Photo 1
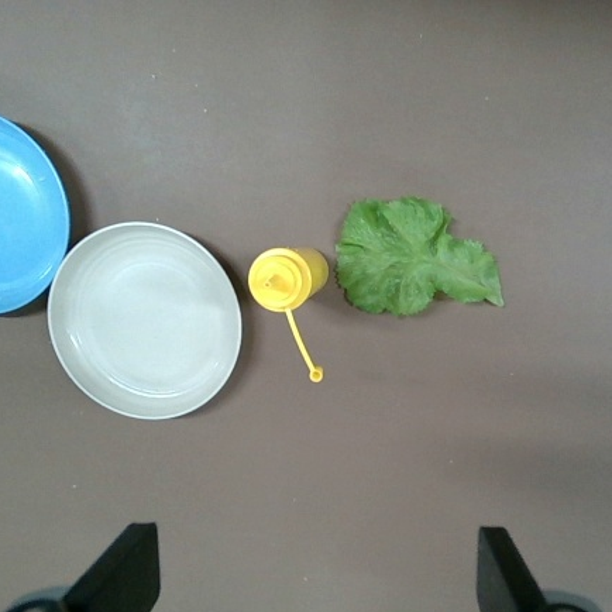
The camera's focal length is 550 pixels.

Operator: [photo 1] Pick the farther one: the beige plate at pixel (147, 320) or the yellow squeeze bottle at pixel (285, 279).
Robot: beige plate
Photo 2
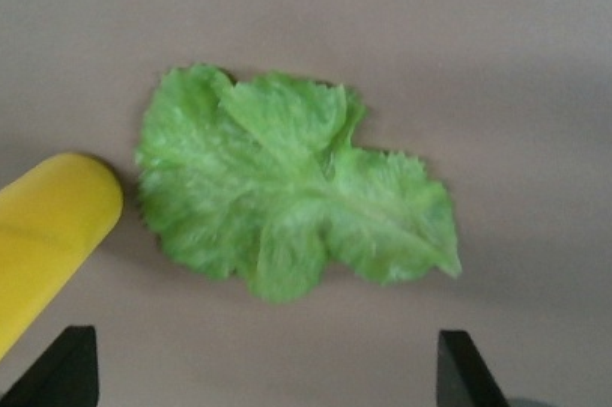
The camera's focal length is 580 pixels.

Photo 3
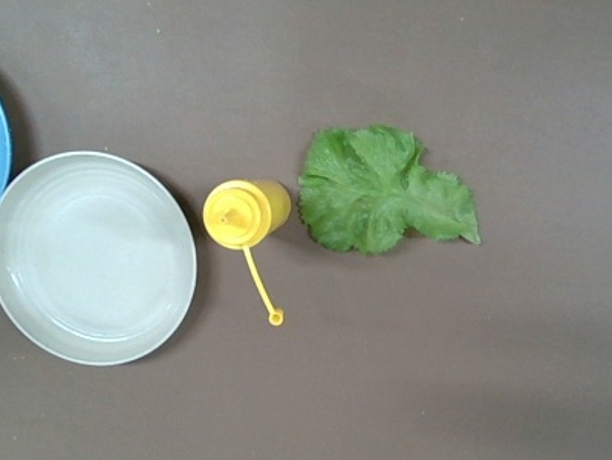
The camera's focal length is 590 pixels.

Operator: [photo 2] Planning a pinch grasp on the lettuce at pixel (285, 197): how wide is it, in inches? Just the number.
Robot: 5.4
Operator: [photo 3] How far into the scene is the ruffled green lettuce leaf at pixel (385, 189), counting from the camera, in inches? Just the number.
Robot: 20.4
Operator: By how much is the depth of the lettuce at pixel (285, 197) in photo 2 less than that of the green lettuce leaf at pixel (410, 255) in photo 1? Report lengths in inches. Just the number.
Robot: 9.5
